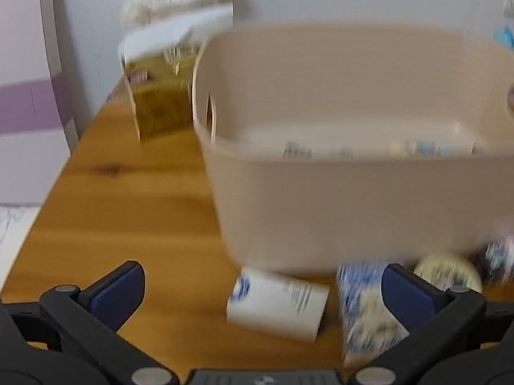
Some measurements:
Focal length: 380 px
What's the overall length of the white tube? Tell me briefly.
Best guess, 0.060 metres.
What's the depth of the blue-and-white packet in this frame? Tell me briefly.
0.217 metres, roughly.
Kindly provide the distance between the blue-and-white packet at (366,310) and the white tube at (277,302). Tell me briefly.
About 0.056 metres, straight-line.
